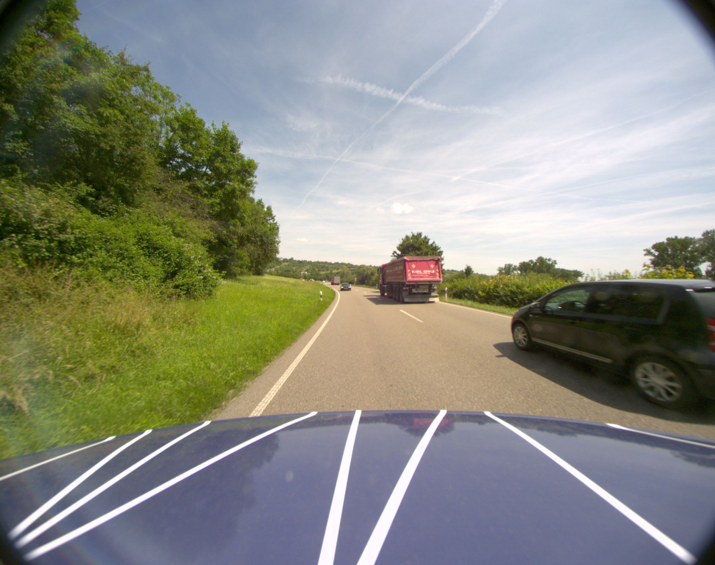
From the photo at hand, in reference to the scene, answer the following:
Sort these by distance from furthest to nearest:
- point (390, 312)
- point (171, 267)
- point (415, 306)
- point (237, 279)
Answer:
point (237, 279) → point (415, 306) → point (390, 312) → point (171, 267)

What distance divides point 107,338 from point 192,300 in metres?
5.61

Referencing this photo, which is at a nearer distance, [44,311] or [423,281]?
[44,311]

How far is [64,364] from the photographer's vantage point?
3.69m

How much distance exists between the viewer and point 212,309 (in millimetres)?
9361

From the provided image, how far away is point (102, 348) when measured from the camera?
4404 mm

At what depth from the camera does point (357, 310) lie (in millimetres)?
14733

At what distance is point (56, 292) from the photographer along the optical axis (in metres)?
5.21

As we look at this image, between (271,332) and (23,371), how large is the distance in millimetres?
5086

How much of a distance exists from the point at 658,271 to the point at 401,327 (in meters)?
7.69

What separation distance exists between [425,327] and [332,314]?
576 cm

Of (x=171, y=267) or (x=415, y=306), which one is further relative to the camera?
(x=415, y=306)

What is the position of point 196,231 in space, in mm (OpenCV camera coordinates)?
(-8832, -2913, 13669)

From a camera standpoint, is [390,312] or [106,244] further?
[390,312]

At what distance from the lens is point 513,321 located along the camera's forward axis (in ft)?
31.7

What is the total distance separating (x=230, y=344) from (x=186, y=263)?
5.34 meters

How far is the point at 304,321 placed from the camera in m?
9.63

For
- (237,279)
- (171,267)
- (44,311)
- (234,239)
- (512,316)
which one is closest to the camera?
(44,311)

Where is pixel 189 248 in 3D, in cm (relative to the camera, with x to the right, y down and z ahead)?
(-751, -161, 1109)

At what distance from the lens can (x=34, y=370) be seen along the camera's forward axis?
3376 mm

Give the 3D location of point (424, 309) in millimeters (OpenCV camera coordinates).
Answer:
(3779, 1390, 14345)

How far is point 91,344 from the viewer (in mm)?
4460

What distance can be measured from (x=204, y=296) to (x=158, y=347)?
6.13 m
